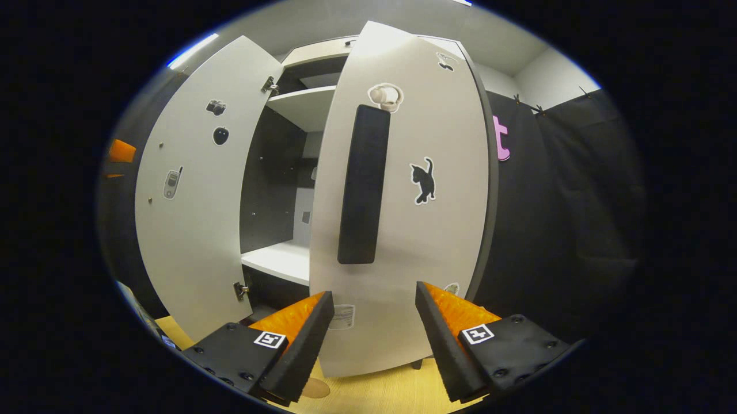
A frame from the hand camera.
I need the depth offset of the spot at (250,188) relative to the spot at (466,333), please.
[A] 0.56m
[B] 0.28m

B

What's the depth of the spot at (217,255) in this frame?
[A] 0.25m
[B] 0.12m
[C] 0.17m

A

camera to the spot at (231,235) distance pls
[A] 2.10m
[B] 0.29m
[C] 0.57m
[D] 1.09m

B

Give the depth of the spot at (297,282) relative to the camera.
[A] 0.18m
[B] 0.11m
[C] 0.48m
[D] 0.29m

D

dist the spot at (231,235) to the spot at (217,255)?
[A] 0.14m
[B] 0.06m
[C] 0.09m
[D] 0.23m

B

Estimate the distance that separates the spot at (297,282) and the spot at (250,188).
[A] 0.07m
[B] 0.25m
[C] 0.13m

B

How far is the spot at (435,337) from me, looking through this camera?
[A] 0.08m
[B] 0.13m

A

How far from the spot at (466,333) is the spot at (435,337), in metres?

0.02m

